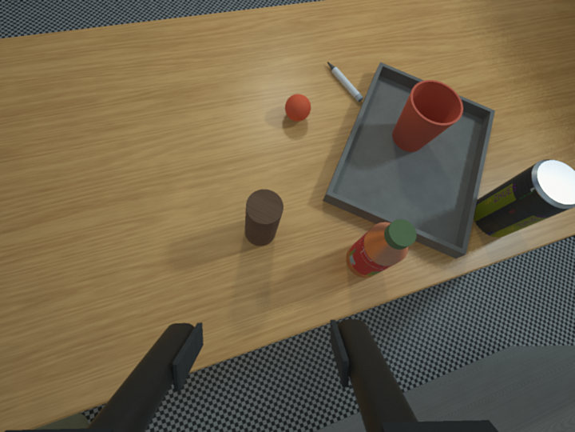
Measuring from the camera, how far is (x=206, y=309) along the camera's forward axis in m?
0.417

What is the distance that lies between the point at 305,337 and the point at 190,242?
2.859 feet

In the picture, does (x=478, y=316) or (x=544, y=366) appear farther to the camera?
(x=478, y=316)

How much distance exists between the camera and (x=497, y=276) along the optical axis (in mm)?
1380

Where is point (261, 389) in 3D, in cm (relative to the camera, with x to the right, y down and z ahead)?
(-8.6, 57.1, 112.1)

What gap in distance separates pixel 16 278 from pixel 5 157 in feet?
0.556

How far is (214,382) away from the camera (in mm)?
1110

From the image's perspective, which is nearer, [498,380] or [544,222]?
[544,222]

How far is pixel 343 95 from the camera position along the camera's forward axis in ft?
1.853

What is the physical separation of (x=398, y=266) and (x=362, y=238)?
0.328 ft

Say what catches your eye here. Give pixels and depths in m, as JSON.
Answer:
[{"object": "can", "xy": [526, 198], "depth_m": 0.416}, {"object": "tray", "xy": [415, 178], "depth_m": 0.522}, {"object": "pen", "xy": [346, 82], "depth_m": 0.562}, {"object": "cylinder", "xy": [263, 217], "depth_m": 0.375}, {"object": "bottle", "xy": [381, 248], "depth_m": 0.371}, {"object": "ball", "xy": [298, 107], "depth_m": 0.500}]

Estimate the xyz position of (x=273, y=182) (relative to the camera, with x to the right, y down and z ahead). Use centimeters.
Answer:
(-2.0, -4.8, 49.0)

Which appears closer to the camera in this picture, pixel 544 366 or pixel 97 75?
pixel 97 75

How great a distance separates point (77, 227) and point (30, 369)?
0.164 metres

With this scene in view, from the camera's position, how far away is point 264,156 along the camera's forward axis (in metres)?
0.504

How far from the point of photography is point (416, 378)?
119.8 cm

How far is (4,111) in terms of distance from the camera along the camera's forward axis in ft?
1.557

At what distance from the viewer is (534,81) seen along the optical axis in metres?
0.638
